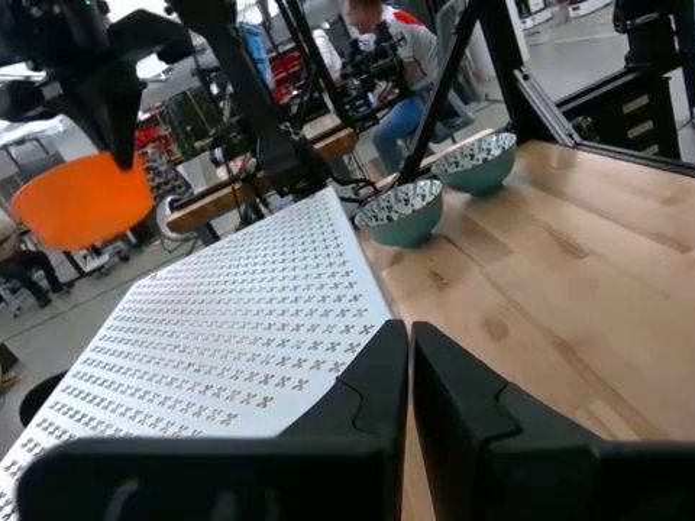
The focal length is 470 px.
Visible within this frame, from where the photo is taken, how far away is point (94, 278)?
16.121 ft

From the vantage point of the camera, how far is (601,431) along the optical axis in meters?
0.257

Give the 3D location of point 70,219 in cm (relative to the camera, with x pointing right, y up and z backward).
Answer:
(-24.0, 3.6, -41.9)

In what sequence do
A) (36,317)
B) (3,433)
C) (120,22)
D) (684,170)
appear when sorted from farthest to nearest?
(36,317) → (3,433) → (684,170) → (120,22)

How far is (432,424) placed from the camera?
0.083 m

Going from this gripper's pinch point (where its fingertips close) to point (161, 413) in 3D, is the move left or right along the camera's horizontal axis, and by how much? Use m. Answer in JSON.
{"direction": "left", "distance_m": 0.100}

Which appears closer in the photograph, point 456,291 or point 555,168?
point 456,291

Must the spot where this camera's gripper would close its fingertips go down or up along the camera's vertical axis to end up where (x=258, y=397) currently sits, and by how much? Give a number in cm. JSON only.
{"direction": "down", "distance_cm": 3.6}

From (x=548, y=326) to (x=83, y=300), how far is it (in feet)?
15.778

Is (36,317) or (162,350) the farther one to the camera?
(36,317)

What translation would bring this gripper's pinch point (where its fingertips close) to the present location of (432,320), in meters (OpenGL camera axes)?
(0.063, -0.036, -0.323)

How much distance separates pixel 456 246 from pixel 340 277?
31.4 centimetres

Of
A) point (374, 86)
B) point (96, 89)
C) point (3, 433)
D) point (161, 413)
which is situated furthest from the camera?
point (3, 433)

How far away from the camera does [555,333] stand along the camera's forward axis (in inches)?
13.57

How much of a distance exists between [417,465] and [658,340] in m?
0.177

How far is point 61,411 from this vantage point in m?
0.266

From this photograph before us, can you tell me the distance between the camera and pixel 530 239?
482 mm

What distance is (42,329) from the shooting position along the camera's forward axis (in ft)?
13.783

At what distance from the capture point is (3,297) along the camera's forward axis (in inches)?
186.94

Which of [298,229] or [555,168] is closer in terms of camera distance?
[298,229]

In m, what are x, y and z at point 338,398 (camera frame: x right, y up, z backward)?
(-0.001, -0.020, -0.068)

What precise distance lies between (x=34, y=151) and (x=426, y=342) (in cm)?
559.9

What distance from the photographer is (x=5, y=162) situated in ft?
15.185

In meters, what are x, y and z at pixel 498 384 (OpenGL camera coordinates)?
(0.024, -0.020, -0.072)

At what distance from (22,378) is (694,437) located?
422.6cm

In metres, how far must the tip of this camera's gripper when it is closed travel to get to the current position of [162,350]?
0.213

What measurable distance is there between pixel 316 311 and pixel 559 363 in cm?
18.6
